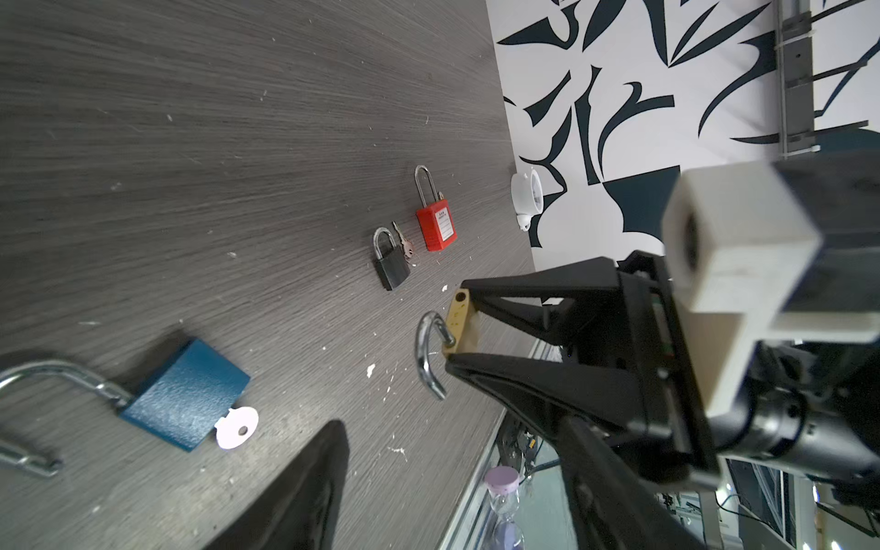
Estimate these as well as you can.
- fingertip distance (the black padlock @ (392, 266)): 19.5 centimetres
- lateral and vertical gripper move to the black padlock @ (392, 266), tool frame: left 4.9 centimetres, down 3.8 centimetres
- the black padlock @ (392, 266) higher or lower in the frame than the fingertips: higher
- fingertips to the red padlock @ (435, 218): 25.4 centimetres
